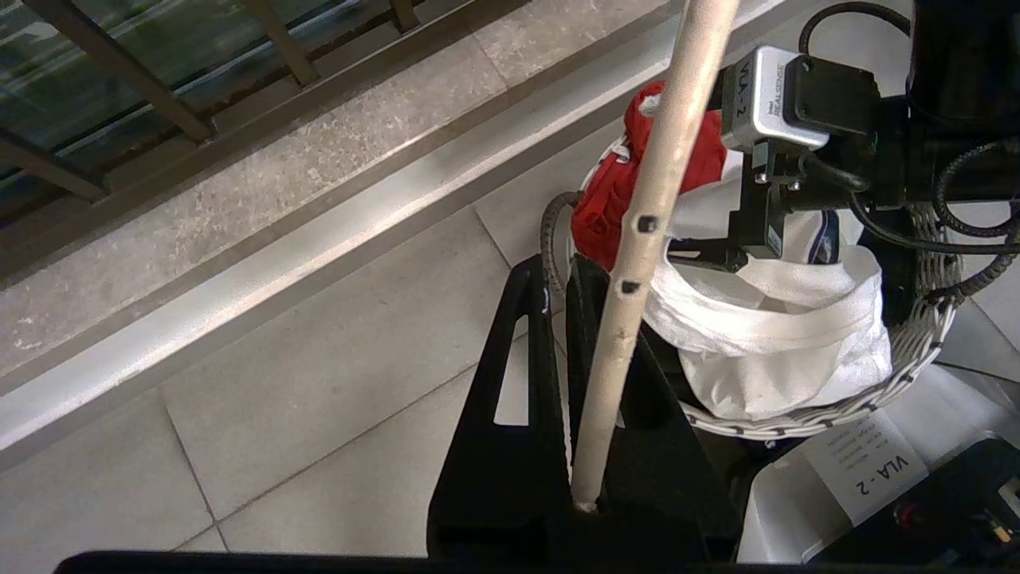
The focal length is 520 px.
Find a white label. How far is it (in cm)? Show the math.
Position in the image: (869, 467)
Edges: (827, 486), (900, 434)
Span in pixels = √((900 - 827)² + (486 - 434)²) = 90 px
True span ≈ 9.7 cm
Depth = focal length · true span / span in pixels = 520 · 9.7 / 90 = 56.0 cm
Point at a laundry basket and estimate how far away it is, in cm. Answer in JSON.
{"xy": [919, 333], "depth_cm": 49.6}
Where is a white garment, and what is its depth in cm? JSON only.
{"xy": [774, 328], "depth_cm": 39.2}
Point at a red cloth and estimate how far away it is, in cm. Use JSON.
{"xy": [600, 210], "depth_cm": 52.1}
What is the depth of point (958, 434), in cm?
54.8
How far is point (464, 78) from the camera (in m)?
0.63
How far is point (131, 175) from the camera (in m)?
0.56
